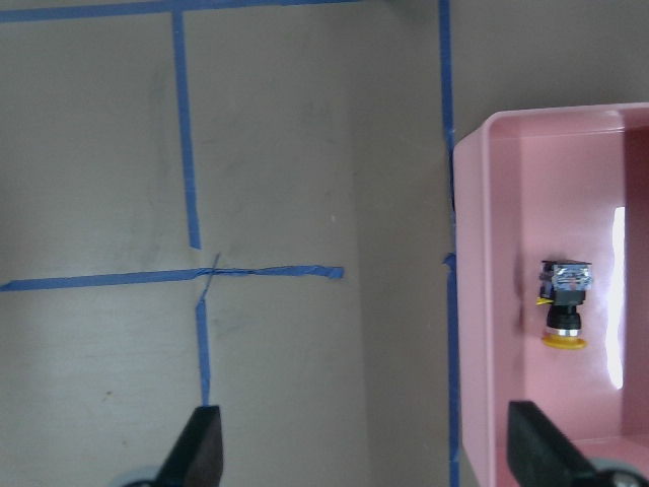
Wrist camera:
Q1. Please tell me the depth of the point at (241, 261) as seen from the camera. No need to be exact.
A1. I'd say 43cm.

Q2. Checking: how far is the point at (383, 453) from my camera right now? No need to be exact.
A2. I'd estimate 45cm.

Q3. What's the camera depth reading for the point at (477, 83)? No need to be exact.
A3. It's about 42cm away.

Q4. what's the real distance the point at (503, 383) to the point at (326, 318)
No need to be exact.
A4. Best guess: 18cm.

